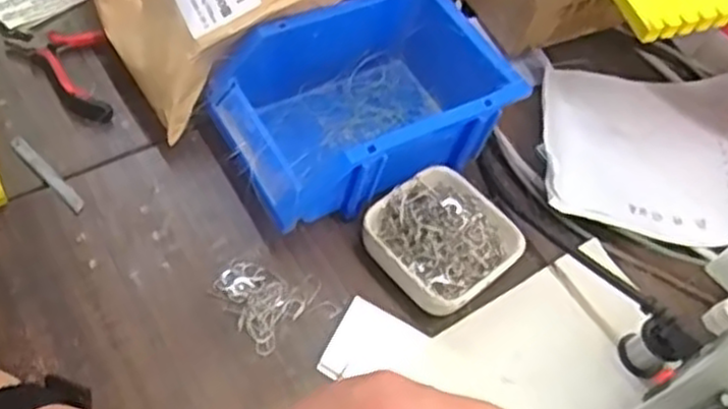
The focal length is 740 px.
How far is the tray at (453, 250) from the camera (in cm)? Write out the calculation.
Edges: (393, 188), (486, 288)
True span ≈ 8.8 cm
Span in the image = √((486 - 393)² + (288 - 188)²) = 137 px
Depth = focal length × true span / span in the image = 740 × 8.8 / 137 = 47.5 cm
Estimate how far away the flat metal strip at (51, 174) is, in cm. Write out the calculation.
Edges: (13, 139), (82, 209)
True span ≈ 6.8 cm
Span in the image = √((82 - 13)² + (209 - 139)²) = 98 px
Depth = focal length × true span / span in the image = 740 × 6.8 / 98 = 51.3 cm
